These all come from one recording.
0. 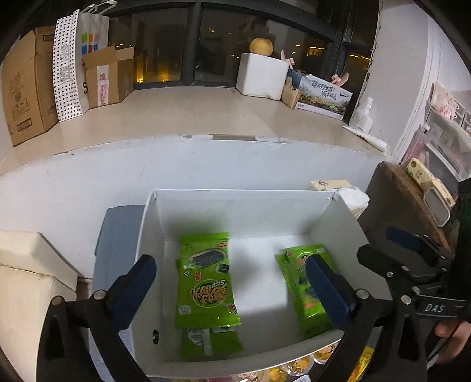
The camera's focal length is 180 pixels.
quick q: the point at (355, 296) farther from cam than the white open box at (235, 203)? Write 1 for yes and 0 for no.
0

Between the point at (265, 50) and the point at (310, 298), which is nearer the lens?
point at (310, 298)

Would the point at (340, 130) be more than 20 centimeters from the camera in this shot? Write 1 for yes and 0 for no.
1

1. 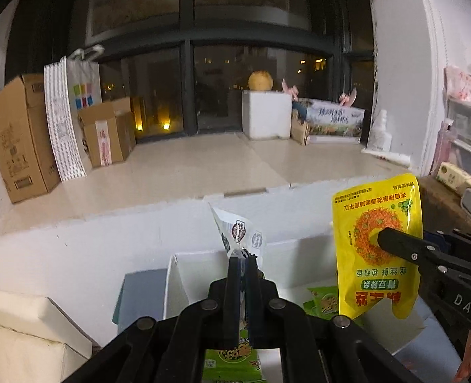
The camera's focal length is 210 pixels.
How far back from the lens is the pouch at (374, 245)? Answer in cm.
14.4

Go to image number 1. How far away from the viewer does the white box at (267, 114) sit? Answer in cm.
71.1

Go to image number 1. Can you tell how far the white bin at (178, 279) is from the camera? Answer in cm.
26.8

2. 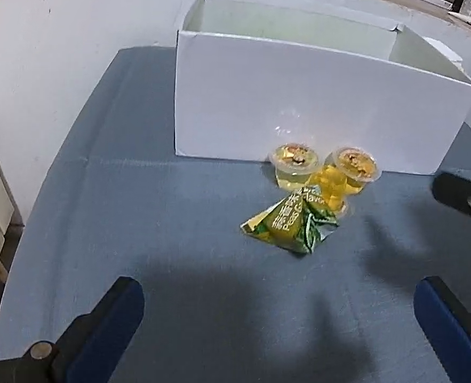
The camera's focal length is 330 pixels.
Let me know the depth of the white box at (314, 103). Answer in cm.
26.3

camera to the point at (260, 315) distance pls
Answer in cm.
20.3

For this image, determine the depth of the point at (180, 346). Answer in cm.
18.2

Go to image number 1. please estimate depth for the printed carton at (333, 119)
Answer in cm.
69.9

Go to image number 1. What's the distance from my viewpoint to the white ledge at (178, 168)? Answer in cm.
52.1

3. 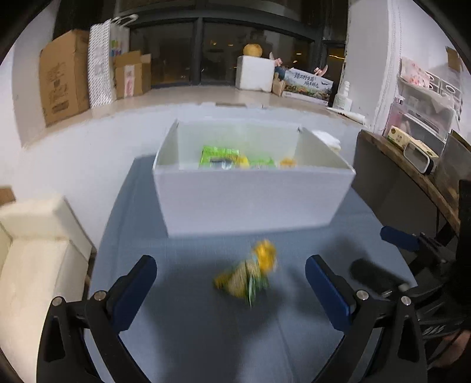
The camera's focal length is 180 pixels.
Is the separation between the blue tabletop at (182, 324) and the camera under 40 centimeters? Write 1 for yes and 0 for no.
1

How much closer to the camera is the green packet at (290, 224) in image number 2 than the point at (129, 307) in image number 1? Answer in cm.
7.8

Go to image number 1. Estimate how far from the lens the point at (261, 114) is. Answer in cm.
70.8

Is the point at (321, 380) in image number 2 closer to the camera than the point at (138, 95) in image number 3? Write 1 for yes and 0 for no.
1

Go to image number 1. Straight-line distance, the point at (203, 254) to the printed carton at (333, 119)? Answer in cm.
70.1

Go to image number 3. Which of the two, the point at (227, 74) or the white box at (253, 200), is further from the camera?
point at (227, 74)

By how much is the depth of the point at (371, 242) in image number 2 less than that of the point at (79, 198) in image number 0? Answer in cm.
6.7

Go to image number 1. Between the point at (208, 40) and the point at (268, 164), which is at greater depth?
point at (208, 40)

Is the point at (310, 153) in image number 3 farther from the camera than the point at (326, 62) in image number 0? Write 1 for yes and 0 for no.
0

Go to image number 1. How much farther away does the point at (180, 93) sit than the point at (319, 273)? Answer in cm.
45.7

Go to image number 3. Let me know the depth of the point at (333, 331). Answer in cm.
16.5

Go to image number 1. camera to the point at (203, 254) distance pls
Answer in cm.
26.9

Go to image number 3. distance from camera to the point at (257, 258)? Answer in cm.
23.1

